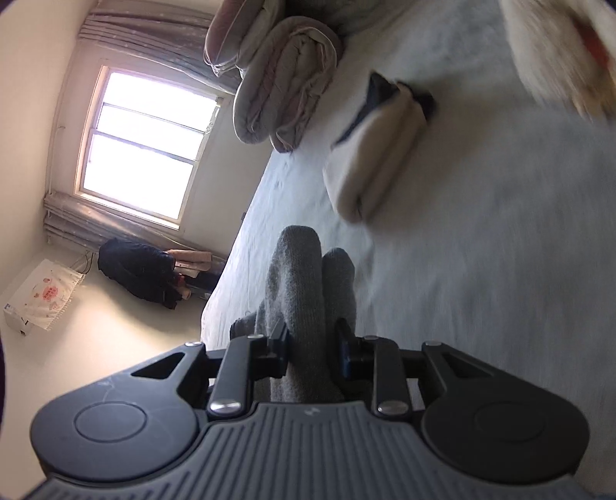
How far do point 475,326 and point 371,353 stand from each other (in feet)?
0.432

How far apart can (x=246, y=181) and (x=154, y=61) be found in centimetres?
138.4

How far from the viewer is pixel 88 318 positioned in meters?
1.919

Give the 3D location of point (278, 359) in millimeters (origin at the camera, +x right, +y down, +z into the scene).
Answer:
(-11, 36, 94)

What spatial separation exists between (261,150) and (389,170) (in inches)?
87.92

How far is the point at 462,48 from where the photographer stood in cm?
23.6

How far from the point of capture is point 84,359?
1.618m

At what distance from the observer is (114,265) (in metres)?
2.279

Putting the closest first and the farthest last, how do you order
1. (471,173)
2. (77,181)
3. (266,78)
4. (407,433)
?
(407,433), (471,173), (266,78), (77,181)

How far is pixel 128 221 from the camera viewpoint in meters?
2.417

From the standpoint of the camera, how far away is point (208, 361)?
86 millimetres

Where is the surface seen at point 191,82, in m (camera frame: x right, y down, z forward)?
(-0.986, -1.435, 1.914)

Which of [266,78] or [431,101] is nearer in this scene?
[431,101]

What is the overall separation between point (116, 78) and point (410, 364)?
3031mm

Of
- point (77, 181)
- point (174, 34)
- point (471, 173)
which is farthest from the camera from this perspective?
point (77, 181)

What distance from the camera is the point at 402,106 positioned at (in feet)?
0.873

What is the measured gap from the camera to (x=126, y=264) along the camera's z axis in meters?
2.277

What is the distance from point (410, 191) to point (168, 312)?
2741 mm

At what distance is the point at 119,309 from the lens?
2.218 meters

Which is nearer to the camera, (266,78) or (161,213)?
(266,78)

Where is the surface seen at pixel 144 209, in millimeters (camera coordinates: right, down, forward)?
(-1681, -478, 2550)

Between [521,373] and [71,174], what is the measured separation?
333.4 centimetres

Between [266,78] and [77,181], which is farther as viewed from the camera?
[77,181]
